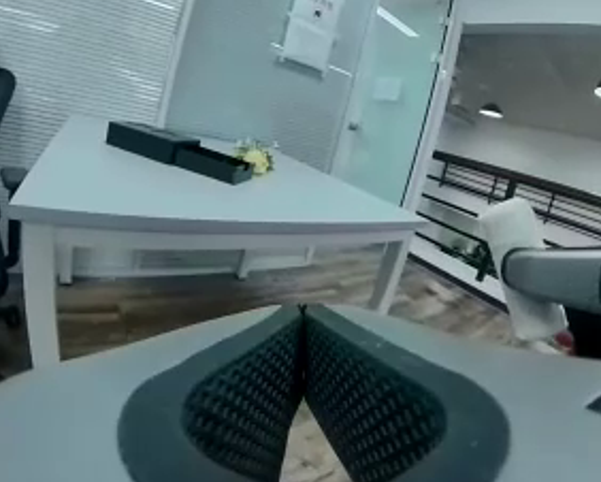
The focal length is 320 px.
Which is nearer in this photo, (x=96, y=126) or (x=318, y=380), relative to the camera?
(x=318, y=380)

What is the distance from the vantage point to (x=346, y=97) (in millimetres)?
1914

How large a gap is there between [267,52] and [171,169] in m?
1.067

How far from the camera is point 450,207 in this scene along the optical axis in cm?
316.1

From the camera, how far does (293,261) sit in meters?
2.232

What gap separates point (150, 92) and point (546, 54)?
3.935m

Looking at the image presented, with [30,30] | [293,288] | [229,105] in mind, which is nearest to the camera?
[30,30]

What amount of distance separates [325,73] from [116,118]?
120.7 cm

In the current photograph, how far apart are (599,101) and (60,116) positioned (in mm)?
4380

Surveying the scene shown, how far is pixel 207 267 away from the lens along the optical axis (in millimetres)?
1873

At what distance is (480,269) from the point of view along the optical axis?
2778mm

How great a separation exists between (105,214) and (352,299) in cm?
180.0

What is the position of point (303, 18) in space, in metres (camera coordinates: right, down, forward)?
(0.017, -1.222, 1.493)

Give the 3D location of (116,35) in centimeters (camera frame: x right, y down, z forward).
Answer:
(-80.3, -82.5, 106.1)

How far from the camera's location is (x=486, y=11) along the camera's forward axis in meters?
2.111

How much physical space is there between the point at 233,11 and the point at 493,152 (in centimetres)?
331.1

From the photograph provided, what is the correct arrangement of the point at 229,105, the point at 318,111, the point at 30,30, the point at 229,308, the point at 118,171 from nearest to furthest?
the point at 118,171
the point at 30,30
the point at 229,105
the point at 229,308
the point at 318,111

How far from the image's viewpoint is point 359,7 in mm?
1656

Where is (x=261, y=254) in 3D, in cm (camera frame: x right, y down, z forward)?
(-24.5, 9.1, 204.5)

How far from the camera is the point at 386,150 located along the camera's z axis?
2.447m

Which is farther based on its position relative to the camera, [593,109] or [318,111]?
[593,109]

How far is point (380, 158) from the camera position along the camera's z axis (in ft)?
8.004

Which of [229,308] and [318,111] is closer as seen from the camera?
[229,308]
